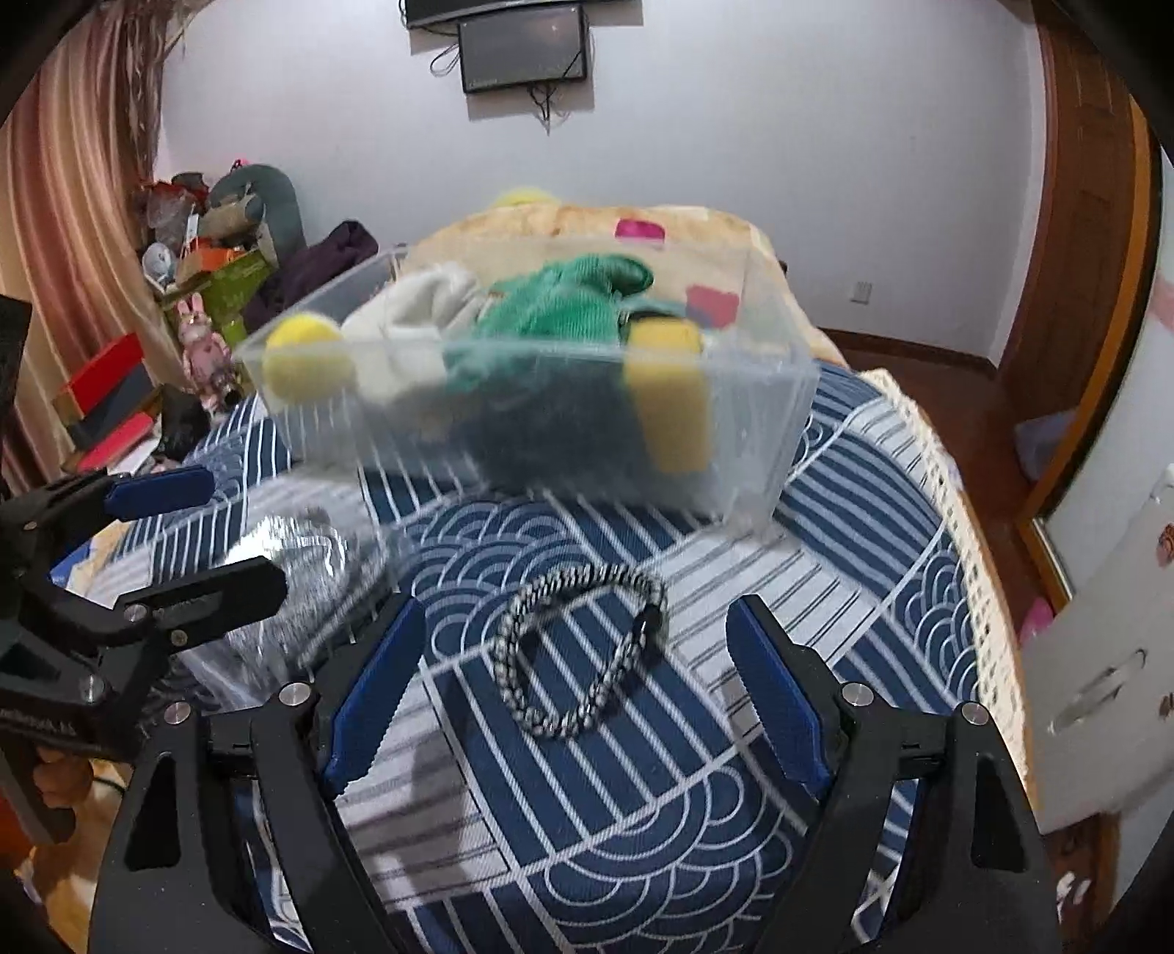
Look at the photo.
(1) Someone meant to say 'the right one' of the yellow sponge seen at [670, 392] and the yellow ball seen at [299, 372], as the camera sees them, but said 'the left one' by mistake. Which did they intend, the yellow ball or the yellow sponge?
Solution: the yellow sponge
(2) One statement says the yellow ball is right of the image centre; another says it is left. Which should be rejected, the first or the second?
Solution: the first
